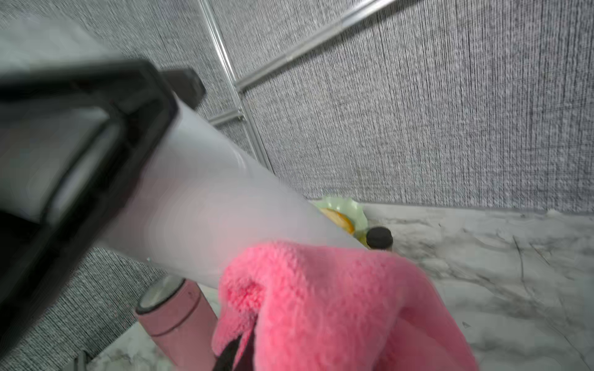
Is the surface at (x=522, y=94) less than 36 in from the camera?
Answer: yes
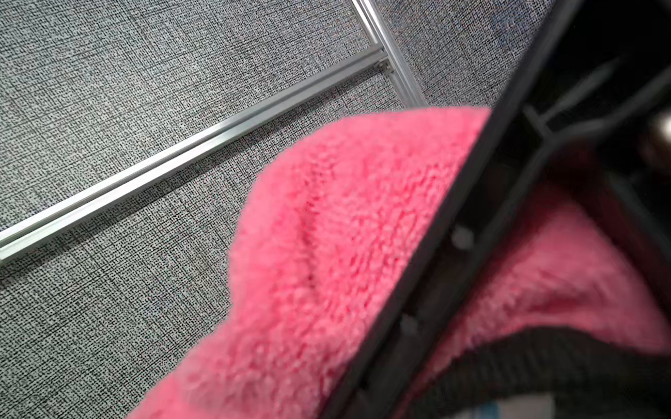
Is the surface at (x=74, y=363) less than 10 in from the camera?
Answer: no
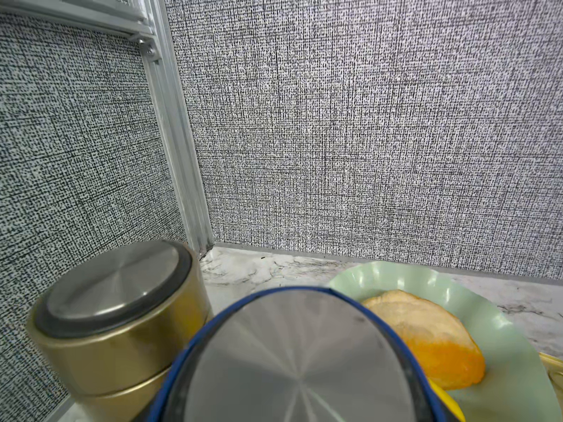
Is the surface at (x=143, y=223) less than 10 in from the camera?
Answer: no
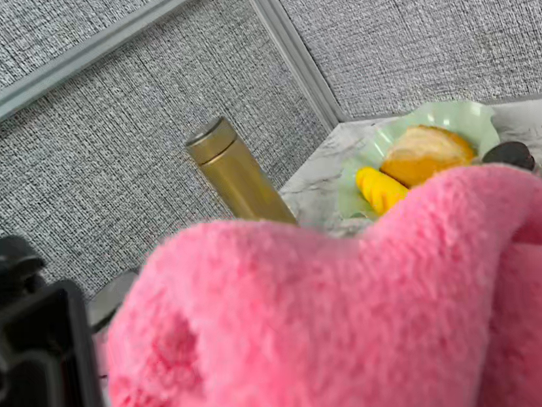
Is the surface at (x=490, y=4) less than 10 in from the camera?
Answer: no
